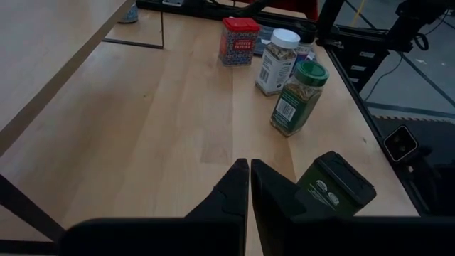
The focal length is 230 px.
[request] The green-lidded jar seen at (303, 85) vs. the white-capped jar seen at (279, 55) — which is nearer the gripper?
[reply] The green-lidded jar.
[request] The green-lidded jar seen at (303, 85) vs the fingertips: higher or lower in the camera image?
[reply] Higher.
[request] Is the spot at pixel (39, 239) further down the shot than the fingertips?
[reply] Yes.
